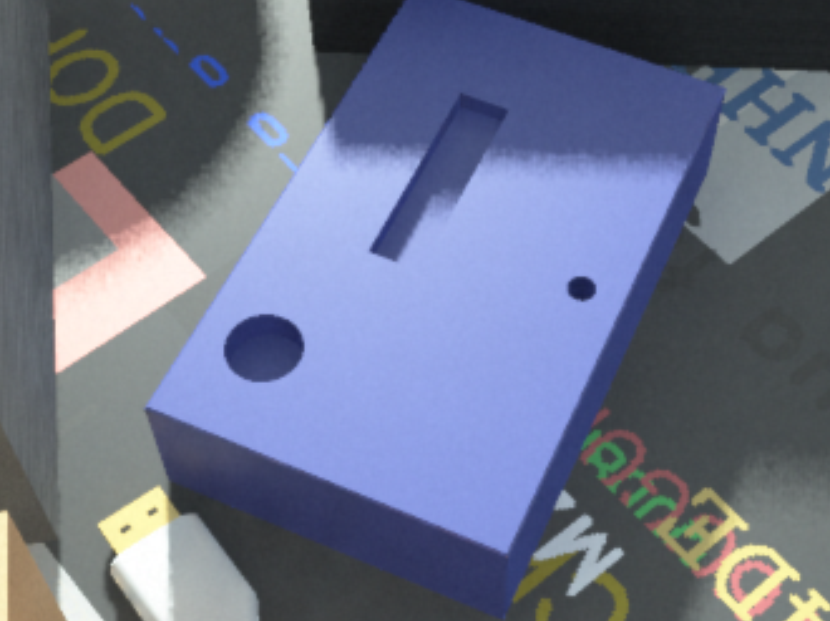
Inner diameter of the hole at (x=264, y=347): 1.6 cm
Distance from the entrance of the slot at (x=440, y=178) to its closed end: 0.5 cm
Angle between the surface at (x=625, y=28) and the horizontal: 90 deg
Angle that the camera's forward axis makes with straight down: 33 deg
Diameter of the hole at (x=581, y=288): 0.6 cm
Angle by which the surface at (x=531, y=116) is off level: 0 deg
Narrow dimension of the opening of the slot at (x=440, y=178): 1.1 cm
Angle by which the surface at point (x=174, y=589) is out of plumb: 90 deg
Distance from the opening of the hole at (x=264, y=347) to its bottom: 0.8 cm
